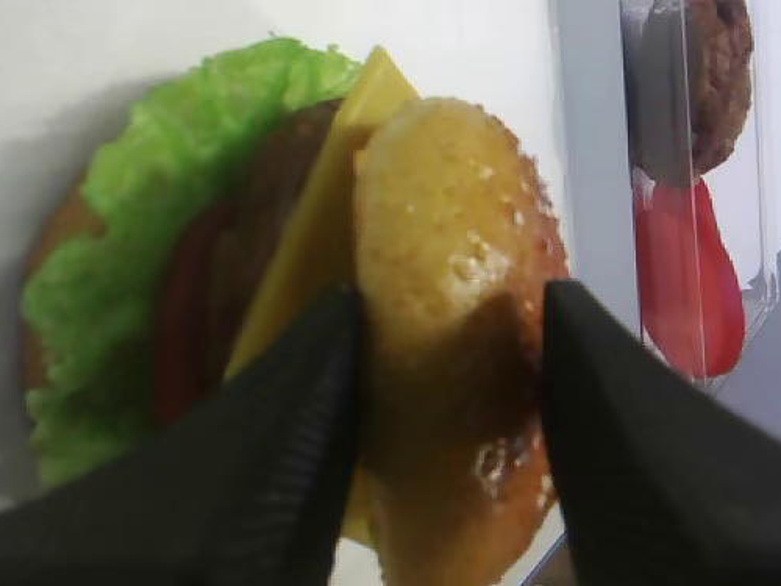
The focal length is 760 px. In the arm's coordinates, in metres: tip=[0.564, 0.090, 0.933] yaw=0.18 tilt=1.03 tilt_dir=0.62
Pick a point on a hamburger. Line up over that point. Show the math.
Hamburger: at (283, 171)
Spot straight below the gripper: (451, 365)
Gap right in the image ≈ -0.008 m
Gap up in the image ≈ 0.031 m
Image right, in the arm's axes = (cos(yaw), sin(yaw)) = (cos(0.18), sin(0.18)) = (0.984, 0.179)
Image up, in the arm's axes = (-sin(yaw), cos(yaw)) = (-0.179, 0.984)
Move = gap right × image right + gap up × image up = -0.008 × (0.984, 0.179) + 0.031 × (-0.179, 0.984) = (-0.013, 0.029) m
Target = tip + move = (0.564, 0.090) + (-0.013, 0.029) = (0.551, 0.119) m
Distance to move = √((-0.013)² + 0.029²) = 0.032 m
Lined up before moving (within 0.02 m)? 0.032 ≥ 0.02, so no
